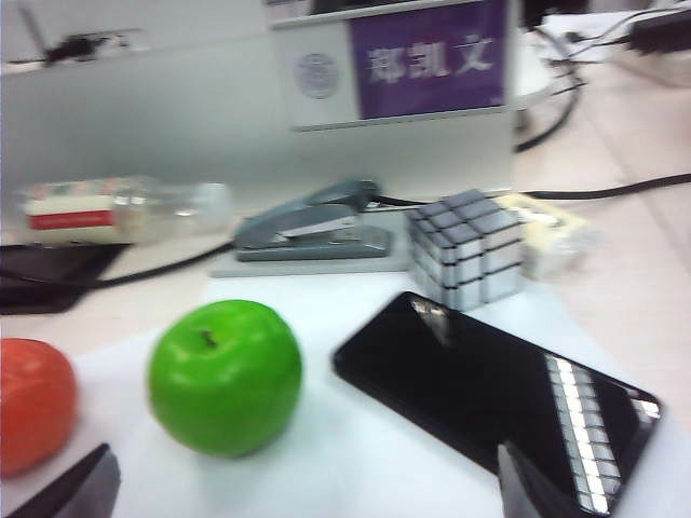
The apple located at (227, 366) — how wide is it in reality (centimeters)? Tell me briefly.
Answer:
Just about 7 cm.
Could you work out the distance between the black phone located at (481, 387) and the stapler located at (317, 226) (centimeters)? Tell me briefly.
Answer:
approx 19 cm
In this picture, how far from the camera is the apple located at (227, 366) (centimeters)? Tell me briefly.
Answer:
Around 23 cm.
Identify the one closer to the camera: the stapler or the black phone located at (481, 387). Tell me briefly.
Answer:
I'd say the black phone.
